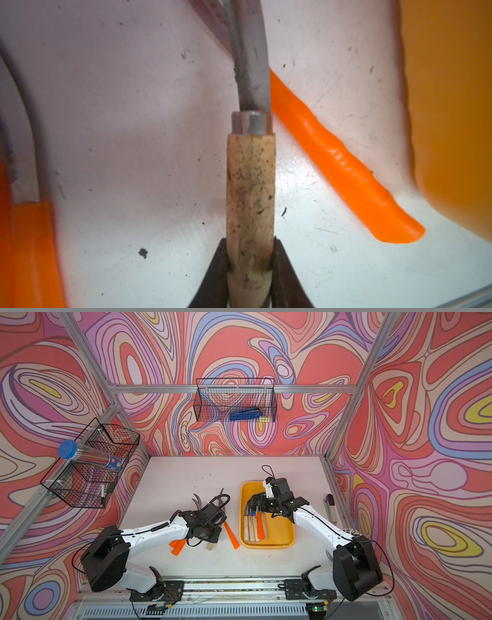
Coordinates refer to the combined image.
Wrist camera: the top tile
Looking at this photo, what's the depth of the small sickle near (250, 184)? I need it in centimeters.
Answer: I'd say 7.0 cm.
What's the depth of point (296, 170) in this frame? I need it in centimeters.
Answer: The camera is 12.2 cm from point (296, 170).
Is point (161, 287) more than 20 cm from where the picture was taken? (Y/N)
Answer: N
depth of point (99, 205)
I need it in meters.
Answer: Somewhere near 0.114 m.
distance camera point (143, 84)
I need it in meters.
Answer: It's roughly 0.102 m from the lens.
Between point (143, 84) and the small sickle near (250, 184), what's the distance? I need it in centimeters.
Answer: It's about 8.6 cm.
